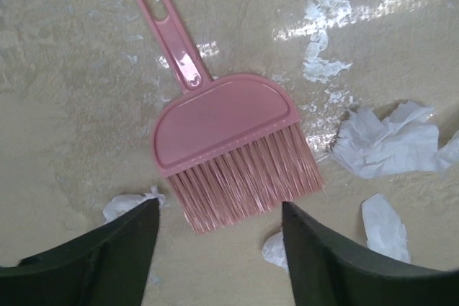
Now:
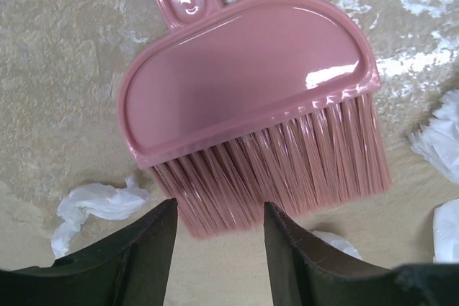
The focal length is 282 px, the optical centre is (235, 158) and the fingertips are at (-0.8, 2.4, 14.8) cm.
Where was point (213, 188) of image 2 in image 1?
[209, 191]
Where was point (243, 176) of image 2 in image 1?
[227, 181]
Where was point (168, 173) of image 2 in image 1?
[179, 181]
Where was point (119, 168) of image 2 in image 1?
[146, 182]
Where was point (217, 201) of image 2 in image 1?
[212, 202]
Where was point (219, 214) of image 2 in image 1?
[214, 213]
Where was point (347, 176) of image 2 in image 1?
[294, 179]
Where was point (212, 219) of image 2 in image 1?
[209, 218]
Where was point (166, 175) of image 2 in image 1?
[178, 182]
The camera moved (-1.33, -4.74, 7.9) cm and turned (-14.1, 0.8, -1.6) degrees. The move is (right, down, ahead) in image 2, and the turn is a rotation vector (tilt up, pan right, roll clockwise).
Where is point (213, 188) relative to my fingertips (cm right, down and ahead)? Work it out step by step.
Match in image 1: (209, 191)
Lens distortion: small
Without the rotation = (209, 191) rotated by (14.1, -0.8, 1.6) degrees = (205, 120)
Disparity in y = 120 - 188 = -68 px
Pixels from centre = 120 - 158 = -38 px
Depth = (focal length * move down - pixels from centre * move ahead) / disparity = (282 * (-4.74) - (-38) * 7.9) / (-68) = (-1336.68 - (-300.2)) / (-68) = -1036.48 / (-68) = 15.2 cm
Right of the camera = (x - centre x) * depth / focal length = (213 - 235) * 15.2 / 282 = -1.2 cm
Down from the camera = (y - centre y) * depth / focal length = (188 - 158) * 15.2 / 282 = 1.6 cm
From the fingertips = (right, down, depth) - fingertips = (-1.2, 1.6, 15.2) - (-0.8, 2.4, 14.8) = (-0.4, -0.8, 0.4) cm
Between the fingers? maybe
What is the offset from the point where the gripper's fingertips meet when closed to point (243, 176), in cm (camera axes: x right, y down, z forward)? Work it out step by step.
Match in image 1: (227, 181)
Lens distortion: small
Without the rotation = (227, 181) rotated by (14.1, -0.8, 1.6) degrees = (223, 111)
Disparity in y = 111 - 176 = -65 px
Pixels from centre = 111 - 158 = -47 px
Depth = (focal length * move down - pixels from centre * move ahead) / disparity = (282 * (-4.74) - (-47) * 7.9) / (-65) = (-1336.68 - (-371.3)) / (-65) = -965.38 / (-65) = 14.9 cm
Right of the camera = (x - centre x) * depth / focal length = (243 - 235) * 14.9 / 282 = 0.4 cm
Down from the camera = (y - centre y) * depth / focal length = (176 - 158) * 14.9 / 282 = 1.0 cm
From the fingertips = (right, down, depth) - fingertips = (0.4, 1.0, 14.9) - (-0.8, 2.4, 14.8) = (1.2, -1.4, 0.1) cm
Between the fingers? maybe
